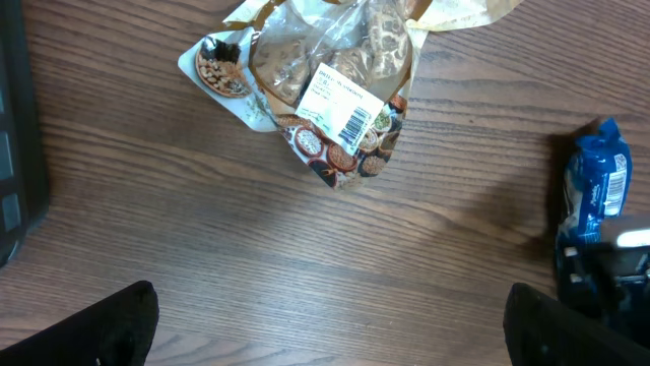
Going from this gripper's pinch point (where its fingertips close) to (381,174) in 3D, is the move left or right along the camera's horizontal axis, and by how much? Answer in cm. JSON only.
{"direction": "right", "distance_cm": 4.6}

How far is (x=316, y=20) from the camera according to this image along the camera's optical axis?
0.677 feet

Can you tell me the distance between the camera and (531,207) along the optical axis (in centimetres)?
29.6

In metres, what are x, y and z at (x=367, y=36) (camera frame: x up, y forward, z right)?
(0.096, 0.213, 0.026)

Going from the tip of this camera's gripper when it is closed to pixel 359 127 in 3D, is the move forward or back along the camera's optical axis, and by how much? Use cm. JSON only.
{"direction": "forward", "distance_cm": 11.6}

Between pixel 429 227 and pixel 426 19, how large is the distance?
0.541 feet

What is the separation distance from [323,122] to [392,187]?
9.7 centimetres

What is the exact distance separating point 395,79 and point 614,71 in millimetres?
203

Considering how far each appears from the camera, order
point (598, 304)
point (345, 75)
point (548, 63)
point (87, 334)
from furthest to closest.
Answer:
point (548, 63) → point (598, 304) → point (345, 75) → point (87, 334)

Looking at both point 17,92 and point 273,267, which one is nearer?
point 17,92

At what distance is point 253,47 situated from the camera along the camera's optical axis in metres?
0.206

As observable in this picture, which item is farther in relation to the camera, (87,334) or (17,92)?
(17,92)

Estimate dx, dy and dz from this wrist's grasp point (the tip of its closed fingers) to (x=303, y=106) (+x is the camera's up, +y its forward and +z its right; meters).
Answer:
(0.082, 0.110, -0.014)

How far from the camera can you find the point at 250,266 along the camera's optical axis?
279 millimetres

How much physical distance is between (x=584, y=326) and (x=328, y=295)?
240 millimetres

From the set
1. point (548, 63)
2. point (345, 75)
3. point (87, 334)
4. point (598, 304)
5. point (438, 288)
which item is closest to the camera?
point (87, 334)

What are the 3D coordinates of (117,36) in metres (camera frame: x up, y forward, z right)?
(0.101, 0.224, -0.143)

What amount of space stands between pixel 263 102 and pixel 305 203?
9.4 centimetres

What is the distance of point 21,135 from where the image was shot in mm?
206

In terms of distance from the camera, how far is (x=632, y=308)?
0.679 ft

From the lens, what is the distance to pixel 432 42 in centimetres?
24.9

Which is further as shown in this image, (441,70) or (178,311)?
(178,311)

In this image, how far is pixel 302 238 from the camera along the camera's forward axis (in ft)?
0.912

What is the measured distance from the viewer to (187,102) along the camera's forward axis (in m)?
0.240

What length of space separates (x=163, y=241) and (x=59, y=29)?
6.43 inches

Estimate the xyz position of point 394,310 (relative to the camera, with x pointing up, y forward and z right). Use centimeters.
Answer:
(-11.8, 30.7, 6.3)

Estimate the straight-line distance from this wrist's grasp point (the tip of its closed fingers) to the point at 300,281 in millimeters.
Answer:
201
